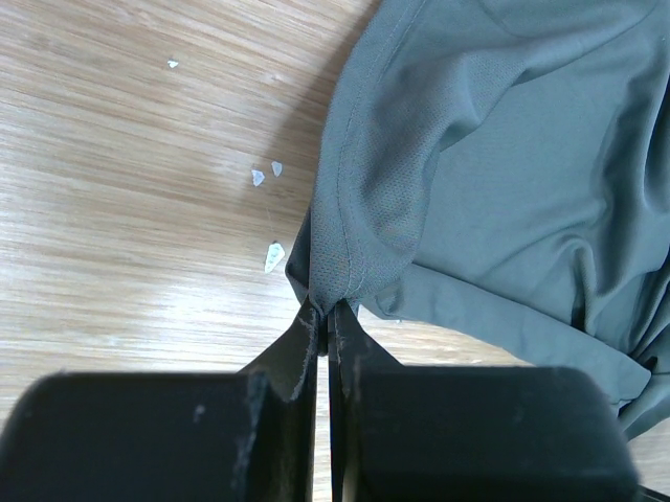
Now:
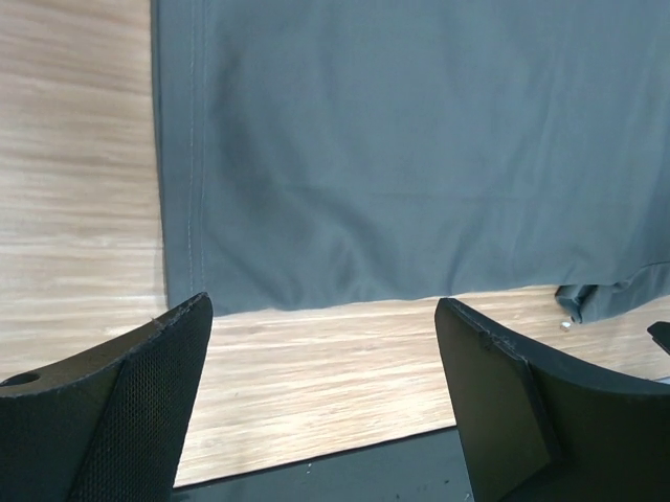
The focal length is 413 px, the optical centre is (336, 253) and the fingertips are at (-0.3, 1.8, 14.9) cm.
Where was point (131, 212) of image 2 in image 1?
[143, 313]
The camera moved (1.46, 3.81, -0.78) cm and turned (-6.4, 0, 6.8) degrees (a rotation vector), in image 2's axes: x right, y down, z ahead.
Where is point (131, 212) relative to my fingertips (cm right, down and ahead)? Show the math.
Same point in image 1: (143, 313)
Lens distortion: small
Without the rotation = (143, 313) rotated by (6.4, 0, -6.8) degrees = (151, 289)
Disparity in y = 289 − 212 = 77 px
Pixels from centre = 289 − 253 = 36 px
Depth = (focal length × move down − pixels from centre × move ahead) ÷ disparity = (413 × 3.81 − 36 × (-0.78)) ÷ 77 = (1573.53 − (-28.08)) ÷ 77 = 1601.61 ÷ 77 = 20.8 cm
Right of the camera = (x − centre x) × depth ÷ focal length = (131 − 336) × 20.8 ÷ 413 = -10.3 cm
Down from the camera = (y − centre y) × depth ÷ focal length = (212 − 253) × 20.8 ÷ 413 = -2.1 cm
Offset = (right, down, depth) − fingertips = (-10.3, -2.1, 20.8) − (-0.3, 1.8, 14.9) = (-10.0, -3.9, 5.9) cm
Between the fingers? no
